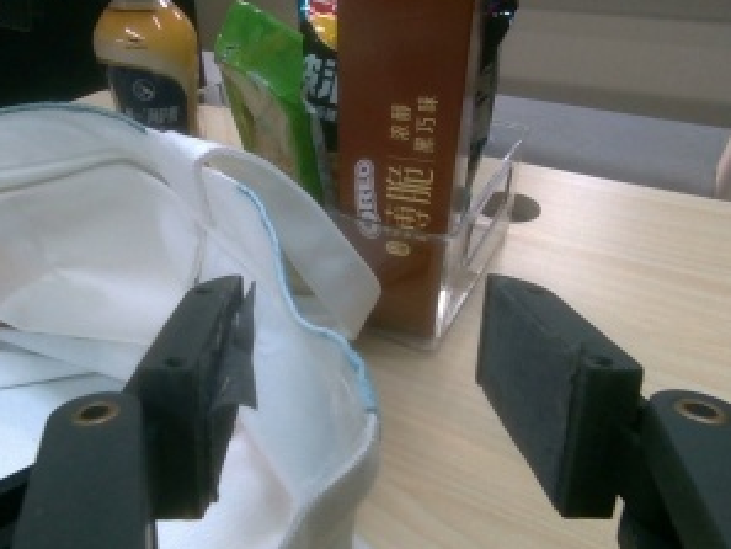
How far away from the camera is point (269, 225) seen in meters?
0.145

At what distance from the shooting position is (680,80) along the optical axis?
1323 millimetres

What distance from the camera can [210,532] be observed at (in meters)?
0.210

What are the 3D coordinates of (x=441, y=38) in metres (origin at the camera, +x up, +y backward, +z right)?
(0.090, -0.208, 0.029)

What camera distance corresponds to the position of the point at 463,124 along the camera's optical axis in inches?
9.18

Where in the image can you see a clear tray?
(476, 215)

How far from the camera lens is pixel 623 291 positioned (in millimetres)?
348

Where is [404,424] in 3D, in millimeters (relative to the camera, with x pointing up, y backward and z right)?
(-73, -261, 18)

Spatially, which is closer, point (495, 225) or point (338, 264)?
point (338, 264)

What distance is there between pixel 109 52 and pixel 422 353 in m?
0.246

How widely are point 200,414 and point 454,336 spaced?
0.254 meters

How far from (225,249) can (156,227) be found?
7.3cm

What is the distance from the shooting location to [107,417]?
6.2cm

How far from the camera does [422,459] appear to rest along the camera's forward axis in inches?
9.71

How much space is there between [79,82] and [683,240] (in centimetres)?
145.1

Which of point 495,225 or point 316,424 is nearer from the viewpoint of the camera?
point 316,424

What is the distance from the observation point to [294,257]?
0.663 ft

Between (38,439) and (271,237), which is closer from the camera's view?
(271,237)
